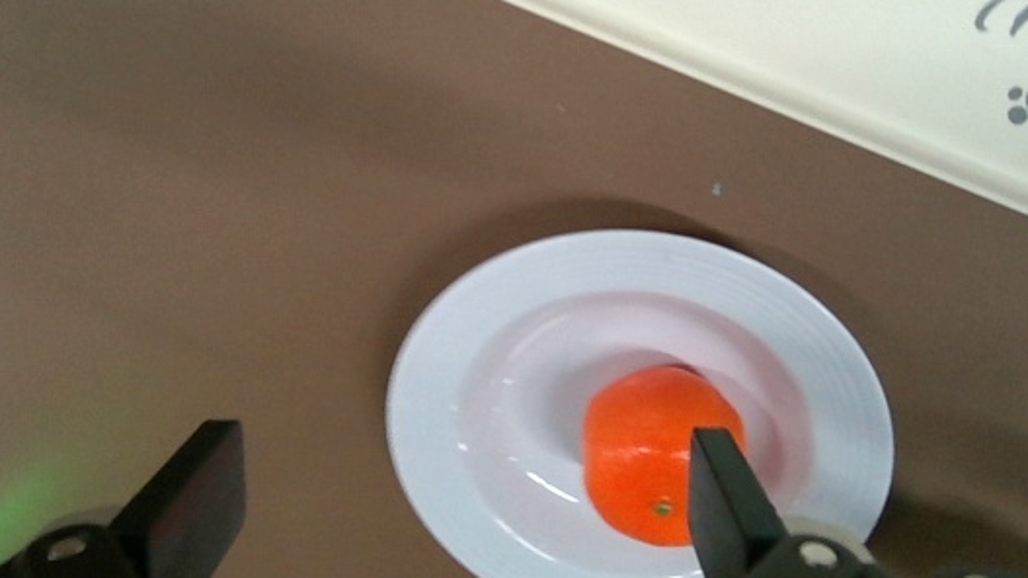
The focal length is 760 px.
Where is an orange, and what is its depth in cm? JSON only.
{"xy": [640, 418], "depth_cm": 31.5}
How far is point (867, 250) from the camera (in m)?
0.32
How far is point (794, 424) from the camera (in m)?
0.34
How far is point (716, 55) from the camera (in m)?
0.30
